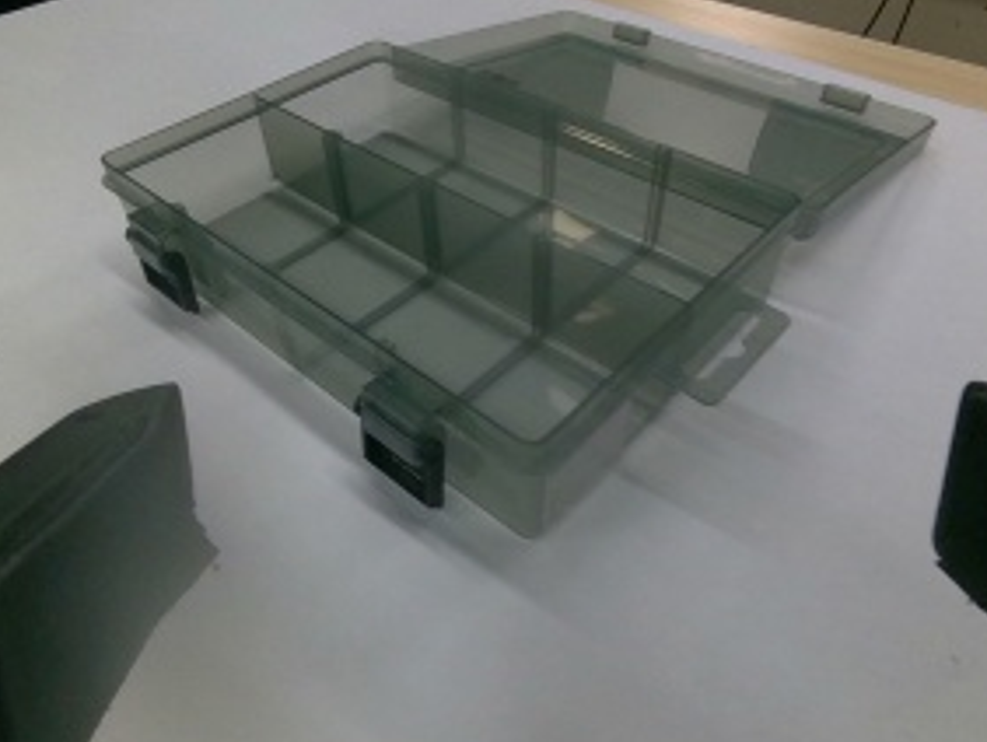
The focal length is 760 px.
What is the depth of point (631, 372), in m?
0.180
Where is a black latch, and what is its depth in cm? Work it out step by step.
Pixel: (397, 428)
Edge pixels: (359, 402), (442, 477)
Size in the image = sqrt((442 - 359)**2 + (477 - 402)**2) = 112 px
Real size ~ 2.8 cm
Depth = focal length * real size / size in the image = 760 * 2.8 / 112 = 19.0 cm
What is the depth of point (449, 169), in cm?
32.4
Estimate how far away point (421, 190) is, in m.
0.250
